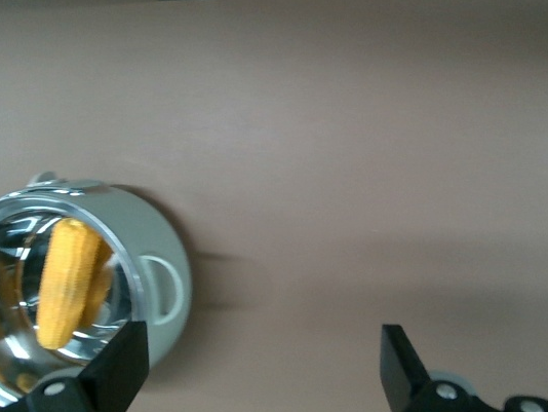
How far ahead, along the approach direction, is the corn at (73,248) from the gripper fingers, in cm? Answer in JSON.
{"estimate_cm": 26.7}
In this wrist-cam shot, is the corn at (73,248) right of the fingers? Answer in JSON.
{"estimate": false}
